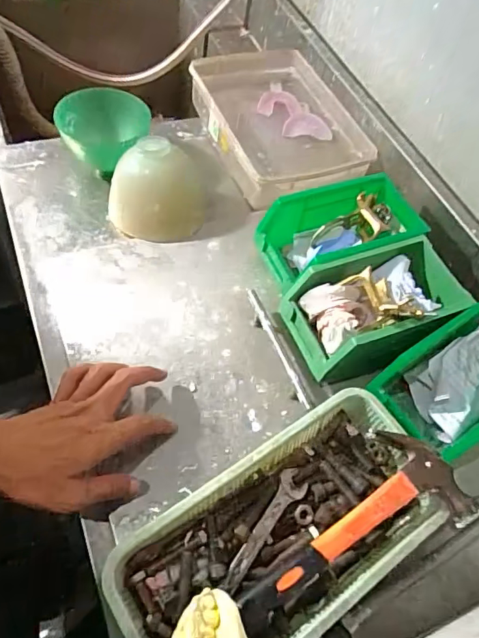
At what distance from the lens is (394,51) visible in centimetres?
61.9

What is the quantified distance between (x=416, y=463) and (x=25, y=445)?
1.053 feet

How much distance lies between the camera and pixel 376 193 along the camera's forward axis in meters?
0.56

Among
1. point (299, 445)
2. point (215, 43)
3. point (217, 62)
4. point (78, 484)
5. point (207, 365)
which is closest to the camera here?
point (78, 484)

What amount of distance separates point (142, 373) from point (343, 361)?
206mm

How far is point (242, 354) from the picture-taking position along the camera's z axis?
20.79 inches

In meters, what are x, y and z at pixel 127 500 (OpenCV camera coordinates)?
(-0.102, 0.166, 0.437)

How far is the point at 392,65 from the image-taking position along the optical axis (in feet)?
2.07

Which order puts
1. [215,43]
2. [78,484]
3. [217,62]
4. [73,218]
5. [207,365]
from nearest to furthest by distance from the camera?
[78,484]
[207,365]
[73,218]
[217,62]
[215,43]

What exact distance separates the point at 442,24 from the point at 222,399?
1.631ft

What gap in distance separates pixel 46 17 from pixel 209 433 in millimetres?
1155

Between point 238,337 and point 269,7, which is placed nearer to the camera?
point 238,337

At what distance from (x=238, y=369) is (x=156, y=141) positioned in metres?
0.28

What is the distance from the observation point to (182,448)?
18.28 inches

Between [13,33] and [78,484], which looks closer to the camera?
[78,484]

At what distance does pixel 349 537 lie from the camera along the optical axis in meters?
0.38

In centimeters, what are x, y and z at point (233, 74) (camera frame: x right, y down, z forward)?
(-1.0, -38.4, 75.1)

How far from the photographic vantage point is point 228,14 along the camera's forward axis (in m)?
0.88

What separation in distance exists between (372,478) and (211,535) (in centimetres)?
15.7

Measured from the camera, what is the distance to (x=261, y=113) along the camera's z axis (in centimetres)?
74.6

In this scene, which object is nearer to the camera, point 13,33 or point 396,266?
point 396,266

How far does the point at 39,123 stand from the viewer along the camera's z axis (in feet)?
3.46

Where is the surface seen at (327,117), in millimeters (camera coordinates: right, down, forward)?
(132, -303, 718)
